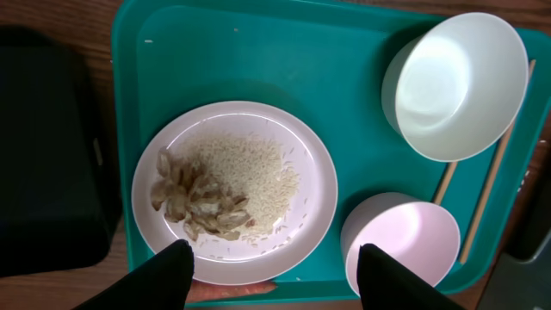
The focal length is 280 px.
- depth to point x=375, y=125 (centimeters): 27.4
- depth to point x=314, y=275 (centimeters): 32.1
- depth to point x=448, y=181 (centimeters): 30.2
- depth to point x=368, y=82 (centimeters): 25.9
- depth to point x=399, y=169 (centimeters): 29.3
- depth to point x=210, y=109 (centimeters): 22.9
